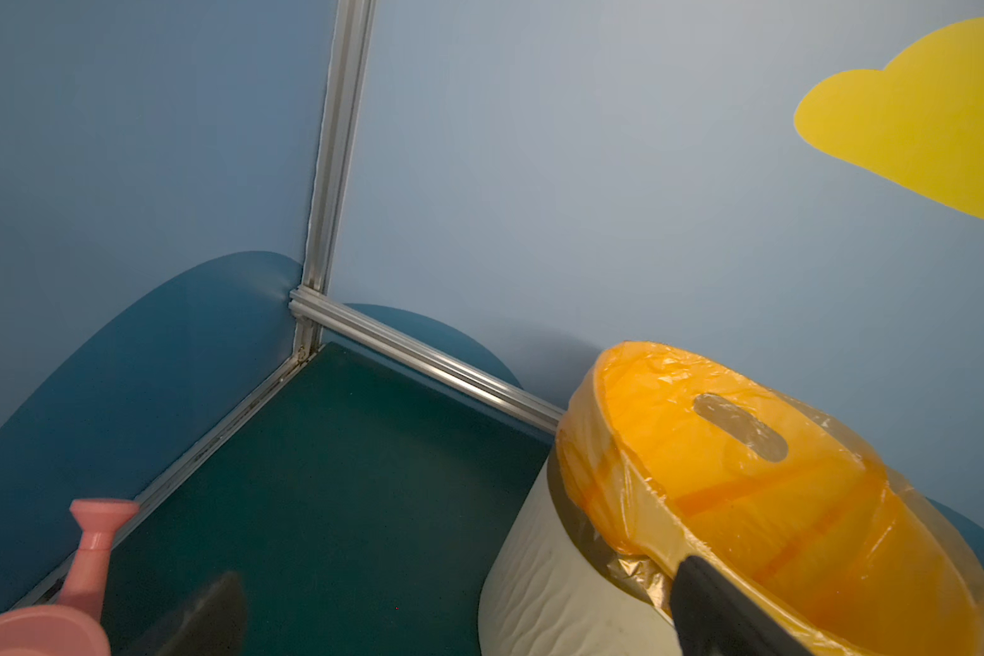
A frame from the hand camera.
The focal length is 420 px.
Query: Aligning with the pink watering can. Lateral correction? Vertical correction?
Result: left 0.235 meters, down 0.170 meters
